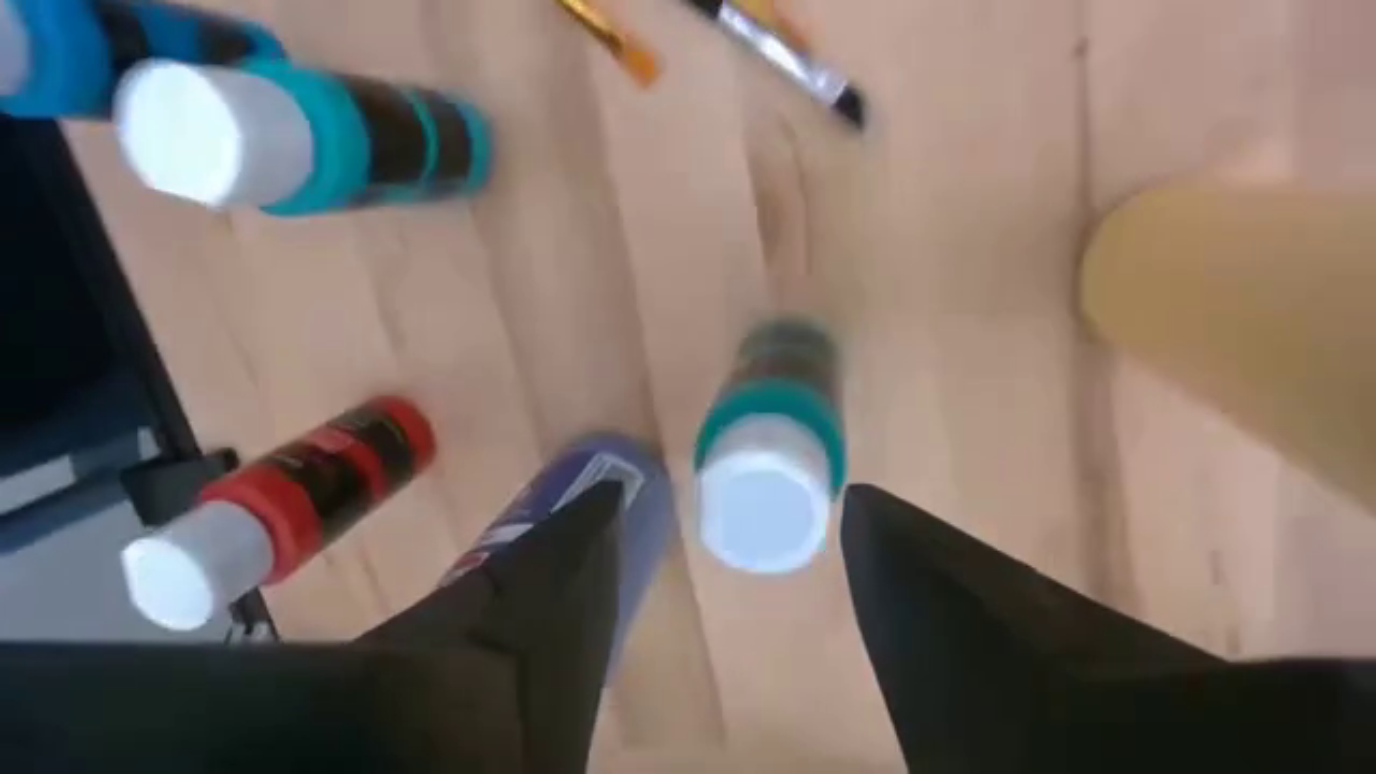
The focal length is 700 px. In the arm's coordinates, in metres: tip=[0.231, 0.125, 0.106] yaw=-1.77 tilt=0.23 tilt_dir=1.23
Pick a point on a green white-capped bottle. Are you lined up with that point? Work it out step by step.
Green white-capped bottle: at (766, 439)
Going straight down, the gripper lands at: (770, 445)
Offset right in the image ≈ -0.001 m
Offset up in the image ≈ 0.001 m
Image right, in the arm's axes = (cos(yaw), sin(yaw)) = (cos(-1.77), sin(-1.77)) = (-0.198, -0.980)
Image up, in the arm's axes = (-sin(yaw), cos(yaw)) = (0.980, -0.198)
Move = offset right · image right + offset up · image up = -0.001 · (-0.198, -0.980) + 0.001 · (0.980, -0.198) = (0.001, 0.001) m
Target = tip + move = (0.231, 0.125) + (0.001, 0.001) = (0.232, 0.126) m
Distance to move = √(0.001² + 0.001²) = 0.001 m
Lined up (within 0.02 m)? 0.001 < 0.02, so yes
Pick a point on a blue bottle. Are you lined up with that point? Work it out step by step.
Blue bottle: at (646, 525)
Going straight down, the gripper lands at: (770, 445)
Offset right in the image ≈ -0.043 m
Offset up in the image ≈ -0.055 m
Image right, in the arm's axes = (cos(yaw), sin(yaw)) = (cos(-1.77), sin(-1.77)) = (-0.198, -0.980)
Image up, in the arm's axes = (-sin(yaw), cos(yaw)) = (0.980, -0.198)
Move = offset right · image right + offset up · image up = -0.043 · (-0.198, -0.980) + (-0.055) · (0.980, -0.198) = (-0.045, 0.053) m
Target = tip + move = (0.231, 0.125) + (-0.045, 0.053) = (0.186, 0.178) m
Distance to move = √((-0.045)² + 0.053²) = 0.070 m
Lined up (within 0.02 m)? 0.070 ≥ 0.02, so no
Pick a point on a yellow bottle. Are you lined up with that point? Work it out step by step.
Yellow bottle: at (1226, 302)
Going straight down, the gripper lands at: (770, 445)
Offset right in the image ≈ 0.083 m
Offset up in the image ≈ 0.027 m
Image right, in the arm's axes = (cos(yaw), sin(yaw)) = (cos(-1.77), sin(-1.77)) = (-0.198, -0.980)
Image up, in the arm's axes = (-sin(yaw), cos(yaw)) = (0.980, -0.198)
Move = offset right · image right + offset up · image up = 0.083 · (-0.198, -0.980) + 0.027 · (0.980, -0.198) = (0.010, -0.087) m
Target = tip + move = (0.231, 0.125) + (0.010, -0.087) = (0.241, 0.038) m
Distance to move = √(0.010² + (-0.087)²) = 0.088 m
Lined up (within 0.02 m)? 0.088 ≥ 0.02, so no
